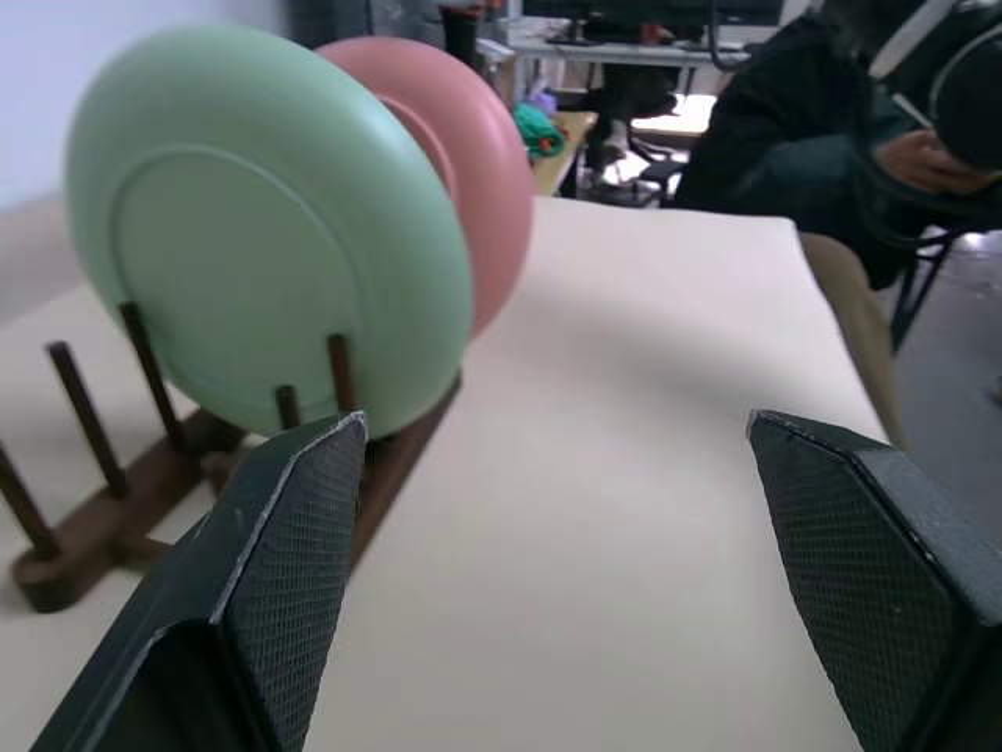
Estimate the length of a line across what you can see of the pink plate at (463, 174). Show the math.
Actual size ≈ 12.9 cm
Edges: (388, 37), (518, 275)
Size in the image = √((518 - 388)² + (275 - 37)²) = 271 px
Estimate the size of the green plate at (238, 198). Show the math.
Actual size ≈ 16.6 cm
Edges: (117, 59), (424, 411)
Size in the image = √((424 - 117)² + (411 - 59)²) = 467 px
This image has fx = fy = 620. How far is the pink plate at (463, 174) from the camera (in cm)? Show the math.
Depth = focal length × actual size / size in the image = 620 × 12.9 / 271 = 29.5 cm
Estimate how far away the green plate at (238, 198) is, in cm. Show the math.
Depth = focal length × actual size / size in the image = 620 × 16.6 / 467 = 22.0 cm
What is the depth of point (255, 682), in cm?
6.1
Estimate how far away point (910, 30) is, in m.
0.272
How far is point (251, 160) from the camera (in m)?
0.206
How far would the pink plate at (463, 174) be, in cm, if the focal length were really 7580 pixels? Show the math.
Depth = focal length × actual size / size in the image = 7580 × 12.9 / 271 = 360.8 cm
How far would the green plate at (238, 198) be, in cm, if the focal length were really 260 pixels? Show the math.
Depth = focal length × actual size / size in the image = 260 × 16.6 / 467 = 9.2 cm
